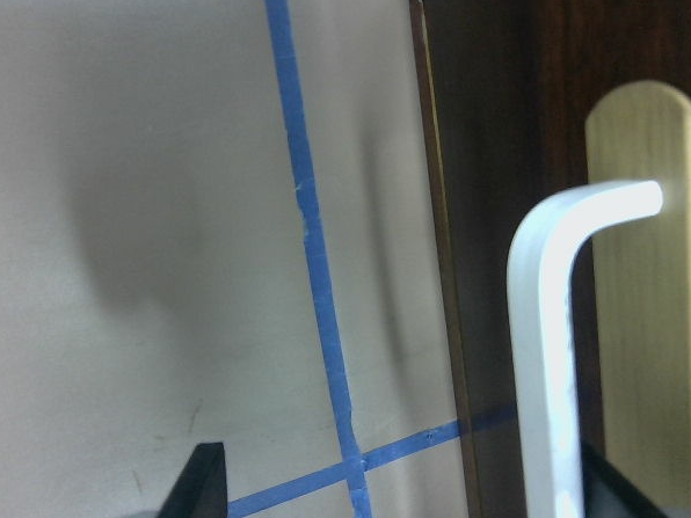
<question>Point [587, 181] vs the bent metal handle near [545, 363], which is nearer the lens?</question>
<answer>The bent metal handle near [545, 363], I think.</answer>
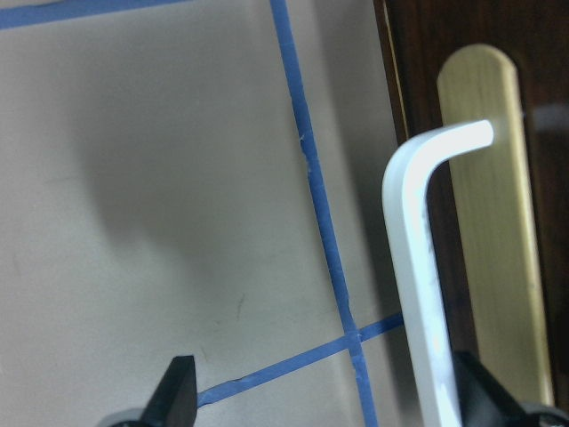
<question>Point [346, 412] vs the bent silver handle near [418, 267], which is nearer the lens?</question>
<answer>The bent silver handle near [418, 267], I think.</answer>
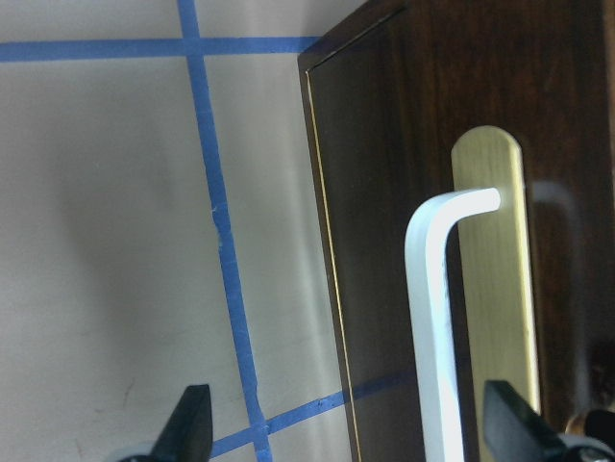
<question>Point [422, 57] vs the bent silver handle near [432, 318], which is nearer the lens?</question>
<answer>The bent silver handle near [432, 318], I think.</answer>
